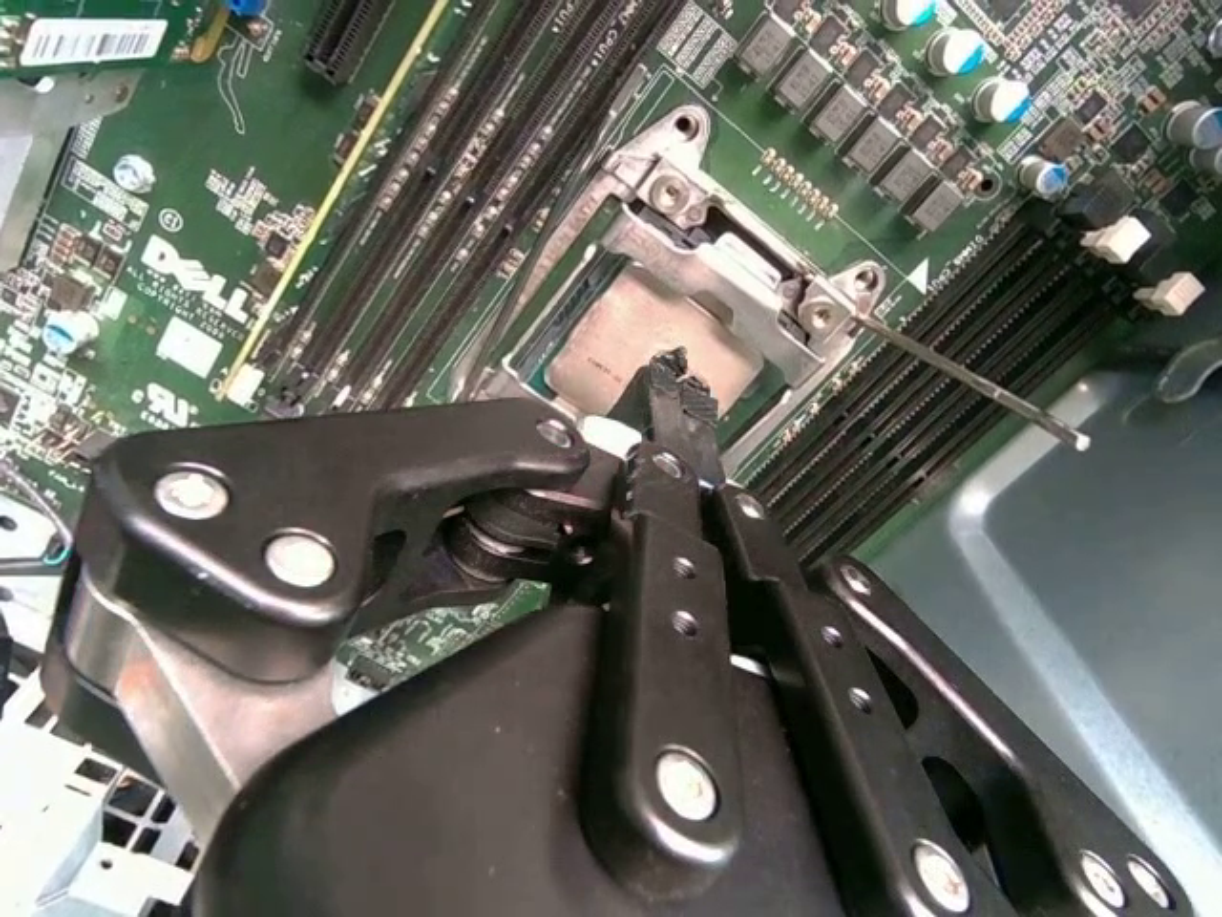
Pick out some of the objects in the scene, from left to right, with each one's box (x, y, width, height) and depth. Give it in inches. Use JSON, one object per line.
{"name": "green motherboard", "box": [0, 0, 1222, 516], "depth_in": 6.8}
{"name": "blue silver capacitor", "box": [42, 311, 57, 46], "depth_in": 7.0}
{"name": "black RAM slot", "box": [378, 0, 302, 407], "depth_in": 6.4}
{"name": "blue silver capacitor", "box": [926, 29, 61, 47], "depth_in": 5.9}
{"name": "blue silver capacitor", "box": [972, 76, 61, 48], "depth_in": 6.0}
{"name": "blue silver capacitor", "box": [1018, 157, 51, 44], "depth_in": 6.3}
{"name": "white plastic connector", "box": [1083, 216, 68, 50], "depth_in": 6.2}
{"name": "white plastic connector", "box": [1136, 271, 69, 46], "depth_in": 6.4}

